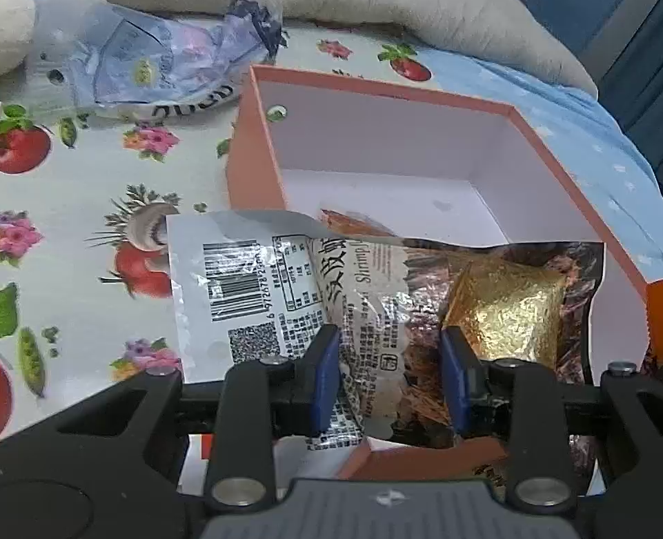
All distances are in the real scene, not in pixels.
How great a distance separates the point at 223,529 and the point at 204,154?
0.477 metres

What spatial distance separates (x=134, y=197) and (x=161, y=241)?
55 millimetres

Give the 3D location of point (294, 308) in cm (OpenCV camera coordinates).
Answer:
(-1.1, 1.2, 16.0)

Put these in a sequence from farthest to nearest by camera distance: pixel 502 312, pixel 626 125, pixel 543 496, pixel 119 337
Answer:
pixel 626 125 > pixel 119 337 > pixel 502 312 > pixel 543 496

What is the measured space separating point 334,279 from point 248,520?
110mm

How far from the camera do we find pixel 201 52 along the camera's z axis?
0.532 m

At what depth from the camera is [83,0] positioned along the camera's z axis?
1.447 ft

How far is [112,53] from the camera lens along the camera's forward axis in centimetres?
49.4

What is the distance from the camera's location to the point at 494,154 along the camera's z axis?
0.566 meters

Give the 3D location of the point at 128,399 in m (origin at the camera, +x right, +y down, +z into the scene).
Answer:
(-0.039, 0.025, 0.091)

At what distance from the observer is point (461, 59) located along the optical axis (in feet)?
2.709

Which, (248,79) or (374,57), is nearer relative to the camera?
(248,79)

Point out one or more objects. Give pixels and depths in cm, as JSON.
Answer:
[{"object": "crumpled plastic bag", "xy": [165, 51], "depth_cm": 52.1}, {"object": "salmon-pink box", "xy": [393, 99], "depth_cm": 48.7}]

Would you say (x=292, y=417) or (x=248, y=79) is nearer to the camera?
(x=292, y=417)

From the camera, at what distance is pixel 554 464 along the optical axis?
2.58 inches

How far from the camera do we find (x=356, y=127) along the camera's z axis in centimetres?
50.3

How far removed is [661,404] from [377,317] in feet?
0.302

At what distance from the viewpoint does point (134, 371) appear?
339 millimetres
